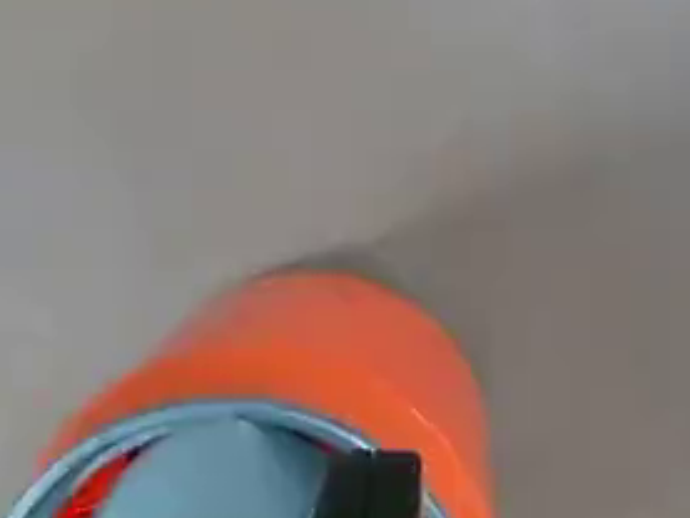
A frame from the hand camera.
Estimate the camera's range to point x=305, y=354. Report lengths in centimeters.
Around 35.6 cm
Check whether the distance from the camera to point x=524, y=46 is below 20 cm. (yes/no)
No
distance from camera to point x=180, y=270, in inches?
Around 20.3 in
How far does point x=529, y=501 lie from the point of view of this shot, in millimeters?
Around 517 mm
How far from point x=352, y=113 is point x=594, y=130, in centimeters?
Around 12.5 cm
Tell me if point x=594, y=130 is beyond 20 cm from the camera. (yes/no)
Yes
